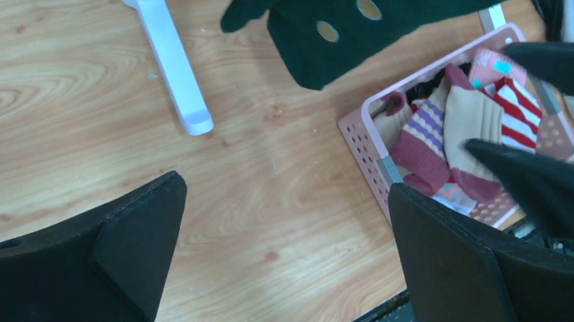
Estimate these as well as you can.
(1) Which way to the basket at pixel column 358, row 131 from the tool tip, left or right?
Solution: Right
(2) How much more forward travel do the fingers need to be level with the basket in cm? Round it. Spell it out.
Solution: Nineteen centimetres
